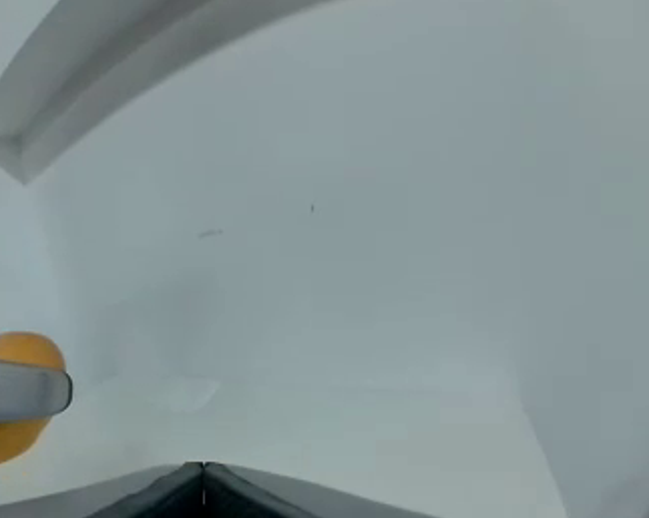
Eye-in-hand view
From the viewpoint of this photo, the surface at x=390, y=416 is 39.7 centimeters away.
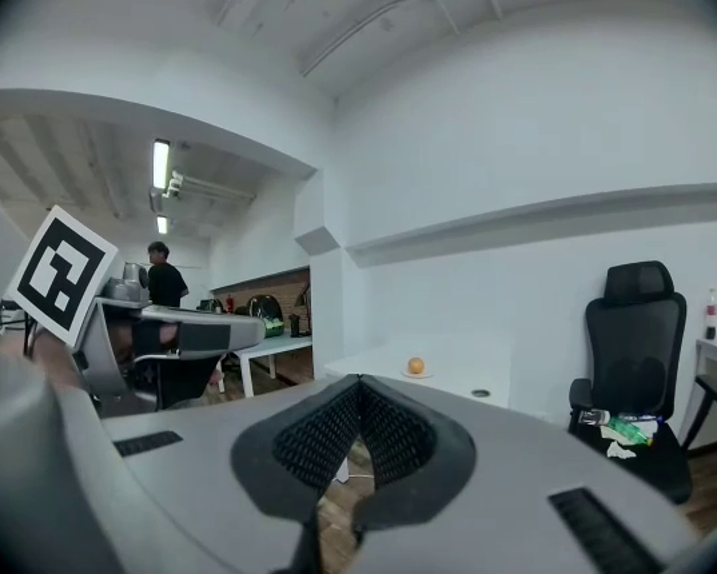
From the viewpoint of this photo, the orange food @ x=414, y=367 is 81.9 centimeters away.
